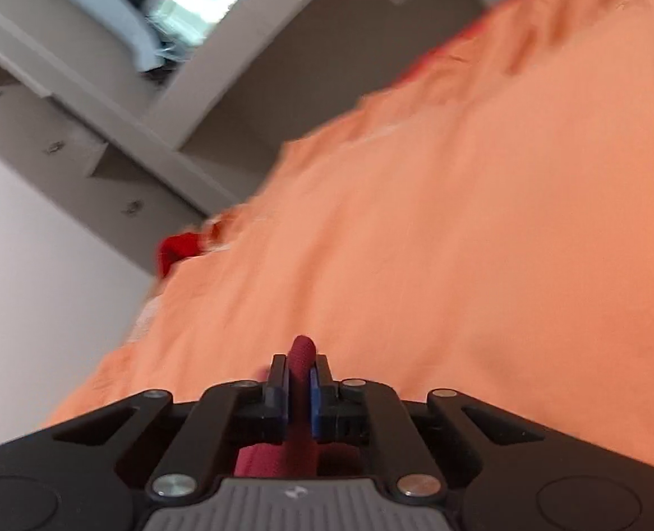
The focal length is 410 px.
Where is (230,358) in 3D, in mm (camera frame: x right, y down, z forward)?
(-87, 85, 369)

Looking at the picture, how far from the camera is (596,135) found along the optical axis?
0.474ft

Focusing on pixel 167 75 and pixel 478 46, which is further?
pixel 167 75

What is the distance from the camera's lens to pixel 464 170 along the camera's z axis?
246 millimetres

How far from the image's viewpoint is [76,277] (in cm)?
169.1

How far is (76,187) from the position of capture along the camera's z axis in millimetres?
1830

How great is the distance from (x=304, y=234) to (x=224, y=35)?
1.299 m

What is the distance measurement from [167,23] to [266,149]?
2.998ft

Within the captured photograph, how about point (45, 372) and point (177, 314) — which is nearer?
point (177, 314)

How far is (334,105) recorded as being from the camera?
199.2cm

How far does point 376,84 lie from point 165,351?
5.716ft

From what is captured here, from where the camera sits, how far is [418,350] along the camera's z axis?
0.625 ft

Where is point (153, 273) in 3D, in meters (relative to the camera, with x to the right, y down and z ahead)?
(-0.880, 0.043, 2.006)

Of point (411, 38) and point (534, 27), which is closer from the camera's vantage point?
point (534, 27)

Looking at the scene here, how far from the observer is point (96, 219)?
1861 millimetres

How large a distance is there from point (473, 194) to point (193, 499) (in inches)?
8.36

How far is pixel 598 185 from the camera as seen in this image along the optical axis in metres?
0.129

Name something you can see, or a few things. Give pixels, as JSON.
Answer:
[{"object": "red cloth", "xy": [300, 403]}]
